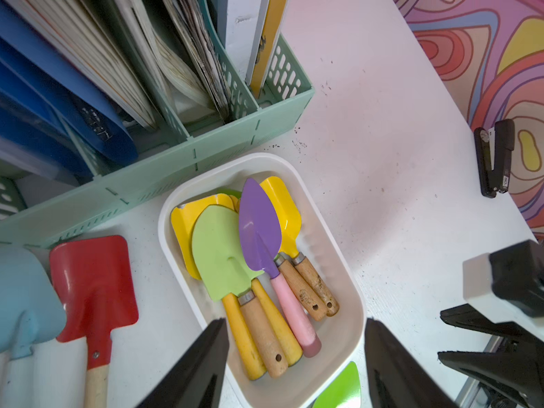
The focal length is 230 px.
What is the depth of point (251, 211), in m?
0.266
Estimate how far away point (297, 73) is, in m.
0.299
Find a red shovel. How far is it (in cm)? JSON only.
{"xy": [93, 285], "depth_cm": 23.6}
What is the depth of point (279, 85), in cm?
34.1
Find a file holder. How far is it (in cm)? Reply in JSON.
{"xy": [212, 150], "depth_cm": 26.9}
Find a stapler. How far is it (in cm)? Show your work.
Position in the image: (496, 157)
Edge pixels: (493, 126), (500, 193)
Apparent size = sqrt((500 - 493)^2 + (193 - 126)^2) = 67 px
True size: about 14.3 cm
Distance from the camera = focal length * true size / apparent size = 230 * 14.3 / 67 = 49.1 cm
